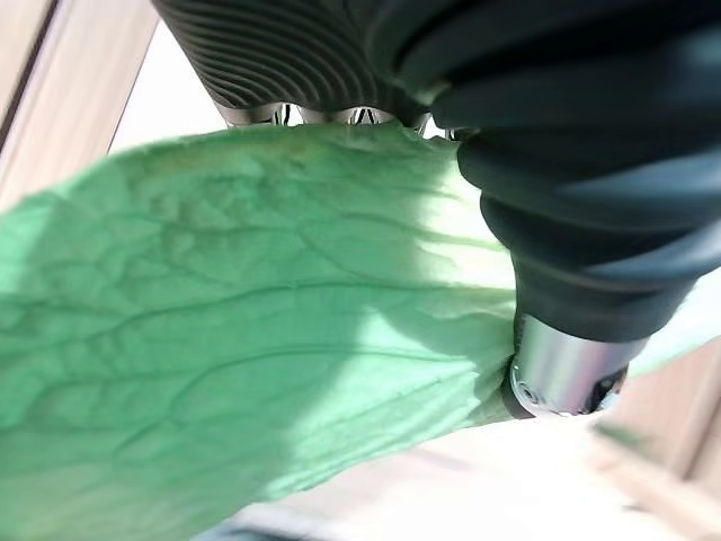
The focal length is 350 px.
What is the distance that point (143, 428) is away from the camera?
0.087 m

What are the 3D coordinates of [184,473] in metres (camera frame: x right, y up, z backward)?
(-0.047, -0.046, -0.090)

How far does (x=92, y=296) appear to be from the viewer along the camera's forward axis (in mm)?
102

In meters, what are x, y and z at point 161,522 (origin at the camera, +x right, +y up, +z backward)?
(-0.057, -0.063, -0.097)

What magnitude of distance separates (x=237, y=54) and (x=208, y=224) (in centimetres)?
5.1

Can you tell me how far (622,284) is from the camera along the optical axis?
2.25 inches

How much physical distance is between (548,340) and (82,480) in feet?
0.392

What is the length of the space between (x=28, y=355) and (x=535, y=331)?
12.9 centimetres

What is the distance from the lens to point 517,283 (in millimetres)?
76

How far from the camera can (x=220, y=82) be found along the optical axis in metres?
0.083

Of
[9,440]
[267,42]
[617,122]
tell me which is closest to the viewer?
[617,122]

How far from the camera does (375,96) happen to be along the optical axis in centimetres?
8.2

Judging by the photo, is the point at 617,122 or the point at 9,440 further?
the point at 9,440

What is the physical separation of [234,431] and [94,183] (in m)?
0.081

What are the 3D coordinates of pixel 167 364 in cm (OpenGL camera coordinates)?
(-5.4, -1.9, -9.5)

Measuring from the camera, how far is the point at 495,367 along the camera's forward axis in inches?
3.84

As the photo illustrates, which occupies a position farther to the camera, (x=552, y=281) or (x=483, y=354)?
(x=483, y=354)

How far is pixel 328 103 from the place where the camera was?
8.7cm

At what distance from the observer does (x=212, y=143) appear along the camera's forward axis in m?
0.107

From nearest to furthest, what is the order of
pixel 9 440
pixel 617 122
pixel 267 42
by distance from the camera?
pixel 617 122 < pixel 267 42 < pixel 9 440

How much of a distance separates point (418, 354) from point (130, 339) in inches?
3.16

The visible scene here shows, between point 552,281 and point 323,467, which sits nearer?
point 552,281

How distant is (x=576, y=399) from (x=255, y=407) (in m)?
0.078
